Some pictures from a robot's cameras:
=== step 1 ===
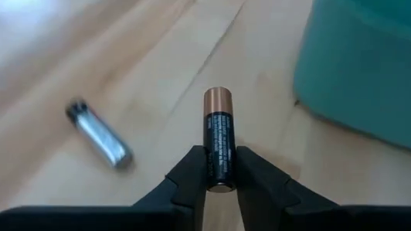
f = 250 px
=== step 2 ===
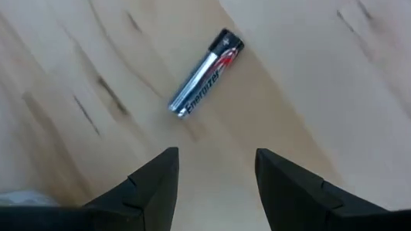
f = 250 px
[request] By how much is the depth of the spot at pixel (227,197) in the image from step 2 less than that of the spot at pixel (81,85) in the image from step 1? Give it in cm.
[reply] 3.0
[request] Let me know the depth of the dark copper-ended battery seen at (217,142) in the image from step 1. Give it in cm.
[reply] 10.5
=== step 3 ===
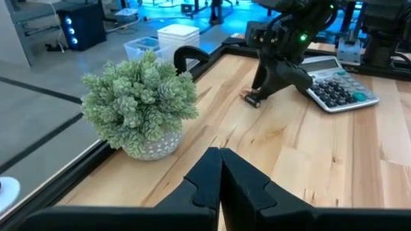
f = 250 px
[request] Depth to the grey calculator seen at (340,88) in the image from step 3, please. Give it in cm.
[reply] 49.8
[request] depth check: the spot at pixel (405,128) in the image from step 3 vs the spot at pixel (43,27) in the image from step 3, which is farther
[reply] spot at pixel (43,27) in the image from step 3
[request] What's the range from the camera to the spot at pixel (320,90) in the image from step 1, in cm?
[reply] 16.4
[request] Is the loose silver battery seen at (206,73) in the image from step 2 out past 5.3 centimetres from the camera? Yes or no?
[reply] Yes
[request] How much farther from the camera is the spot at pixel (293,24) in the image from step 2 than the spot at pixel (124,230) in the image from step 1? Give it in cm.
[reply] 9.9
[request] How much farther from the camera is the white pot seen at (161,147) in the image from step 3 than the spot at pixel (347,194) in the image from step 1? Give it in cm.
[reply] 19.3
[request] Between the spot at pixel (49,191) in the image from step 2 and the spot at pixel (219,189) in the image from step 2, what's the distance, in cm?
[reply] 11.0
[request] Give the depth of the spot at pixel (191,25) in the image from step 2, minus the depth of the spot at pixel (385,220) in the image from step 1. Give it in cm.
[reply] 10.5
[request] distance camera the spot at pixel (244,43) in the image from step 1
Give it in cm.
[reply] 22.5
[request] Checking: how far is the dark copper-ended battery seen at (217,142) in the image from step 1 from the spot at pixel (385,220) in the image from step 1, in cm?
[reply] 7.3
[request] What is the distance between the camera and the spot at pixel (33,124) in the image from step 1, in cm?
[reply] 15.1
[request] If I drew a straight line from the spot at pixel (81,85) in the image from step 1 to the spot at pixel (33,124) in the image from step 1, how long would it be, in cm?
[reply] 3.9
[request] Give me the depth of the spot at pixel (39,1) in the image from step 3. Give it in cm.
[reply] 316.5
